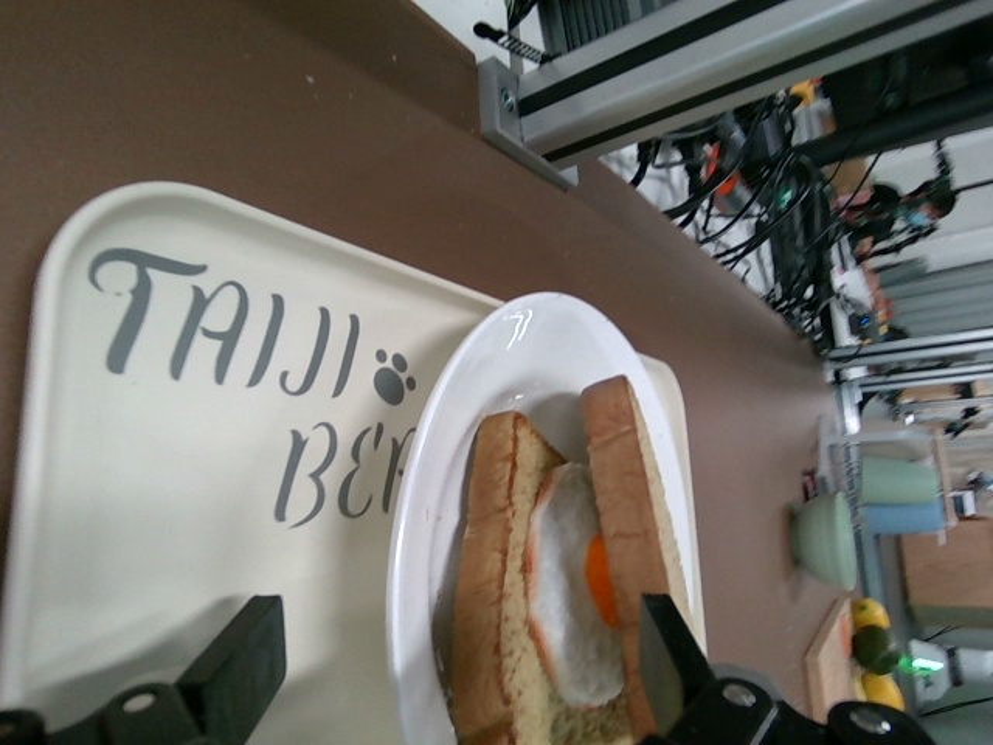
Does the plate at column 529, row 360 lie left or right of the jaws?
Right.

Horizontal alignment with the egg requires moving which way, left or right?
Right.

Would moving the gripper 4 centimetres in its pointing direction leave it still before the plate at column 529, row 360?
Yes.

